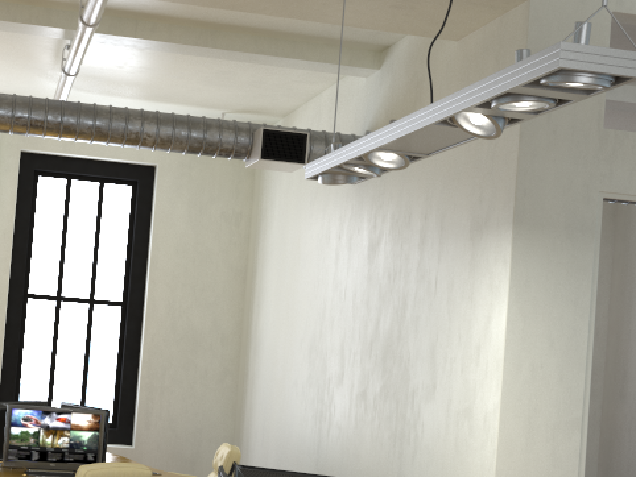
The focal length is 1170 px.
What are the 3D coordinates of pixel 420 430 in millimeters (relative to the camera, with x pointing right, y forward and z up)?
(704, 8228, -1344)

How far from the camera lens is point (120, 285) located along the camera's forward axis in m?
21.4

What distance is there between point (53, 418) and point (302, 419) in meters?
2.68

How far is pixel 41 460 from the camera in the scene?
9.14m

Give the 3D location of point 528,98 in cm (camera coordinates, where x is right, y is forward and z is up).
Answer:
(75, 440, 51)

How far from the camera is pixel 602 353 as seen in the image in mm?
15063

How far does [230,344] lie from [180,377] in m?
0.71

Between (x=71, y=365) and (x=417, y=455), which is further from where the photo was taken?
(x=71, y=365)

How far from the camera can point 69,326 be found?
822 inches

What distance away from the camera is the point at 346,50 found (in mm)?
9847

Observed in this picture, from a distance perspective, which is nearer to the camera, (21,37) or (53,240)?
(21,37)

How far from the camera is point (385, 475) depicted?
8.76 metres

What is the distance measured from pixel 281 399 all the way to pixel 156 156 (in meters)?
3.53

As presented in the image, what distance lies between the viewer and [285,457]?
1140cm

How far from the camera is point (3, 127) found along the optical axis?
9.16 metres

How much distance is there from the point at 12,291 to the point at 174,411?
2339 millimetres

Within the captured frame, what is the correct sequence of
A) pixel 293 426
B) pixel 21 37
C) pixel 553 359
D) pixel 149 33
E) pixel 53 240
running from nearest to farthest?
pixel 553 359 → pixel 149 33 → pixel 21 37 → pixel 293 426 → pixel 53 240

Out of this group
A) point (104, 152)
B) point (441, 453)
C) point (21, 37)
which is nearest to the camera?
point (441, 453)

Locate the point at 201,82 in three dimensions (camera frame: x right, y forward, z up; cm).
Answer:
(-115, 1141, 151)

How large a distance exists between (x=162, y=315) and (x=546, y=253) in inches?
277

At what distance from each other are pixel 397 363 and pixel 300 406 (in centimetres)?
253

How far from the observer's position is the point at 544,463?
23.5 ft

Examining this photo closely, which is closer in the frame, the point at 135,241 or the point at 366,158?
the point at 366,158
